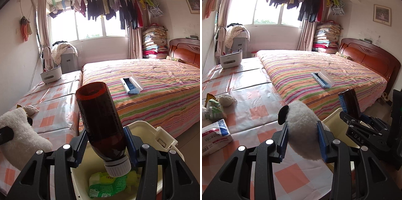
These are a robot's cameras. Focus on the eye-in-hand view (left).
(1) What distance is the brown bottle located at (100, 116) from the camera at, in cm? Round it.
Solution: Maybe 9cm.
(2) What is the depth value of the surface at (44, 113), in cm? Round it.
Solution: The depth is 35cm.
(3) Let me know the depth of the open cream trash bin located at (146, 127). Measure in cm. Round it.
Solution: 22cm from the camera.
